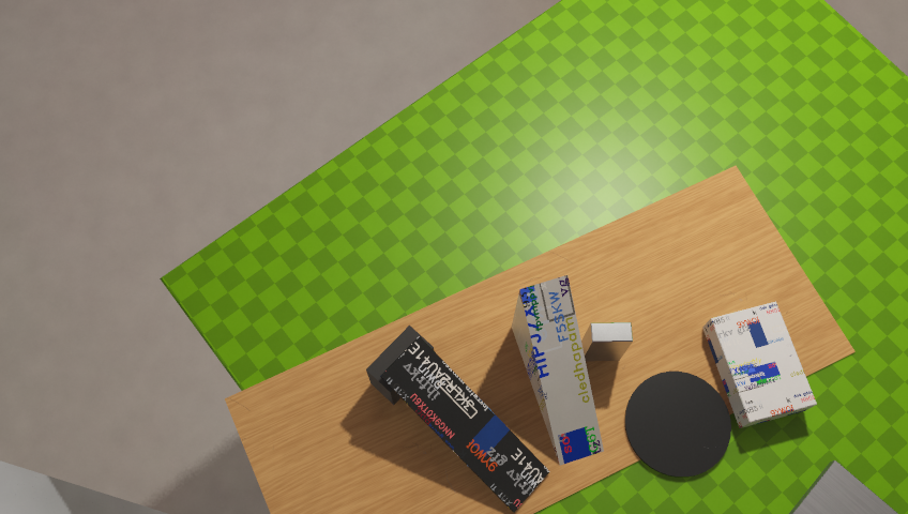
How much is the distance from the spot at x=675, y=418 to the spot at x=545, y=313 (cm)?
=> 18.0 cm
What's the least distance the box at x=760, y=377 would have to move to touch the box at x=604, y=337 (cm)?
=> 8.7 cm
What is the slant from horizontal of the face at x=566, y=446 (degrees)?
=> 40 deg
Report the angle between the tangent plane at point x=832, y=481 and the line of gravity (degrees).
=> 90 deg
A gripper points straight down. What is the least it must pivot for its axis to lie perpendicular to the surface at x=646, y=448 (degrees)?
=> 0 deg
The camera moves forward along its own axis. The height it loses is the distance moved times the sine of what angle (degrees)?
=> 70 deg
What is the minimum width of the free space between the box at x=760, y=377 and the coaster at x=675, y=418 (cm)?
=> 0.5 cm
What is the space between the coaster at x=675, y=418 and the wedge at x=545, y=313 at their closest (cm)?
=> 2.6 cm
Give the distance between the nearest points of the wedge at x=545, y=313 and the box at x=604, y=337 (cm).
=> 1.0 cm
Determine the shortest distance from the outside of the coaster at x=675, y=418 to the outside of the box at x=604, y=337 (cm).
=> 3.1 cm
